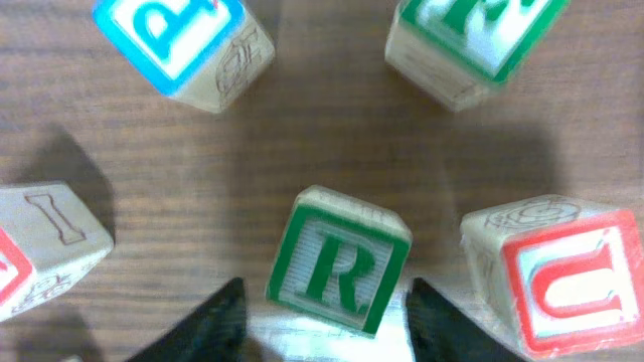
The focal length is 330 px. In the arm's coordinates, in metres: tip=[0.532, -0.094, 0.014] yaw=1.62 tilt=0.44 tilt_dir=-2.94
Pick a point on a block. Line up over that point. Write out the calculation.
Block: pixel (343, 251)
Going straight down, the gripper lands at: (321, 296)
Error right in the picture: about 0.007 m
Error up in the picture: about 0.017 m
Picture right, in the arm's axes = (cos(yaw), sin(yaw)) = (cos(1.62), sin(1.62)) = (-0.049, 0.999)
Picture up, in the arm's axes = (-sin(yaw), cos(yaw)) = (-0.999, -0.049)
Move = error right * picture right + error up * picture up = 0.007 * (-0.049, 0.999) + 0.017 * (-0.999, -0.049) = (-0.017, 0.006) m
New position = tip + move = (0.532, -0.094) + (-0.017, 0.006) = (0.515, -0.088) m
Length of the move = sqrt((-0.017)^2 + 0.006^2) = 0.018 m
Already lined up (within 0.02 m)? 0.018 < 0.02, so yes
